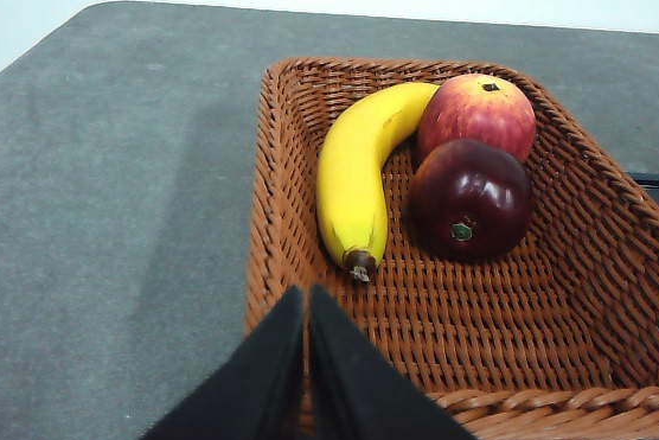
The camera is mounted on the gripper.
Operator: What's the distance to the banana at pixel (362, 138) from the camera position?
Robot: 31.9 cm
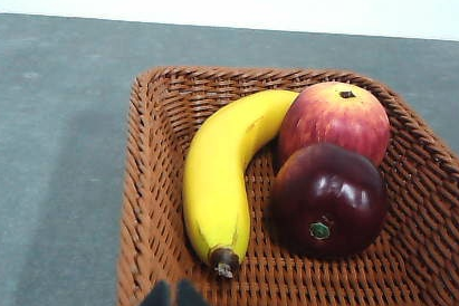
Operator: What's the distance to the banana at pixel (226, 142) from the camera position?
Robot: 31.9 cm
